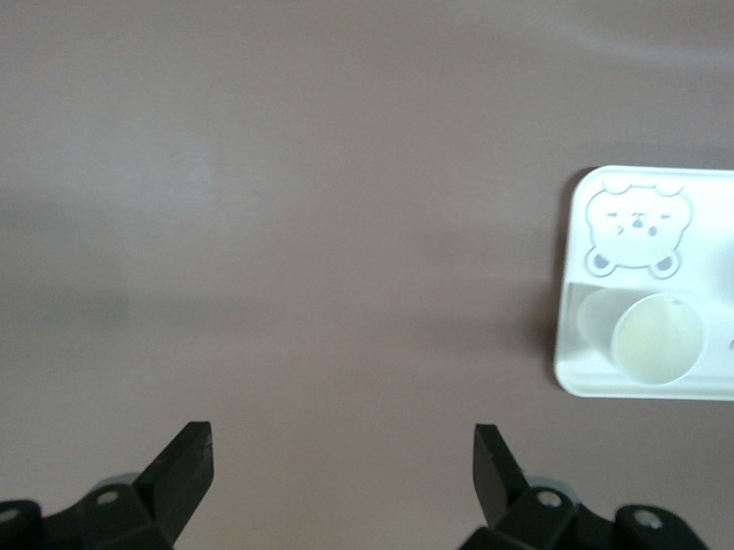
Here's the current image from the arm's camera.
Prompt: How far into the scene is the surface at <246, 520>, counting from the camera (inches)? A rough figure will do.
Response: Looks like 18 in.

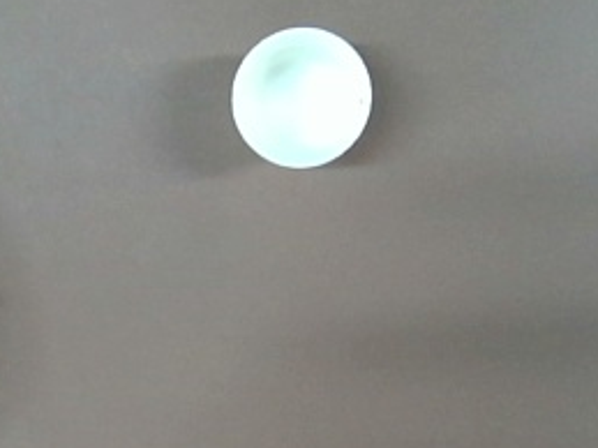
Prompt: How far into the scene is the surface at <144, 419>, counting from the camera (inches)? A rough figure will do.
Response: Looks like 24 in.

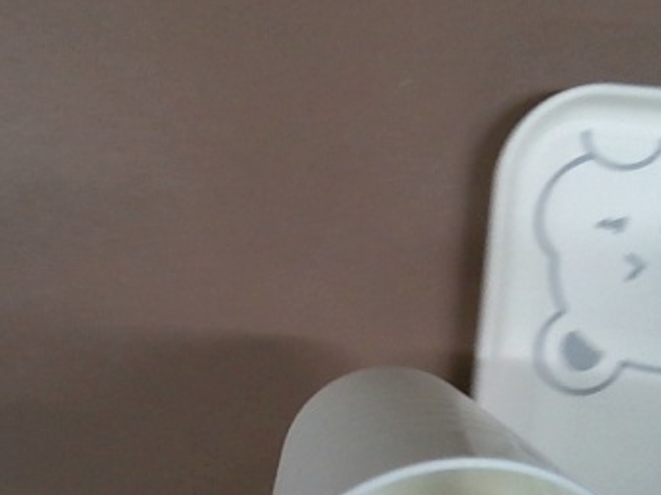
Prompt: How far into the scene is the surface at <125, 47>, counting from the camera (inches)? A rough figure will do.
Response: Looks like 10 in.

